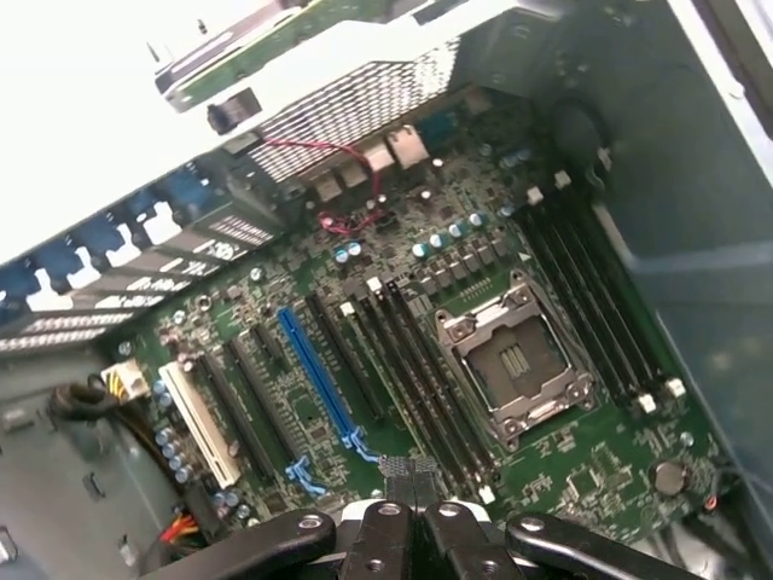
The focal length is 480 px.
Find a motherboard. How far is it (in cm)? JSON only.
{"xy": [471, 331], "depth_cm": 30.9}
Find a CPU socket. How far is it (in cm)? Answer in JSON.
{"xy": [511, 349], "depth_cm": 31.2}
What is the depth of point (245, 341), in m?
0.315
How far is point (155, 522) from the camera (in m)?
0.285
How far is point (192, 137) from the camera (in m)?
0.164
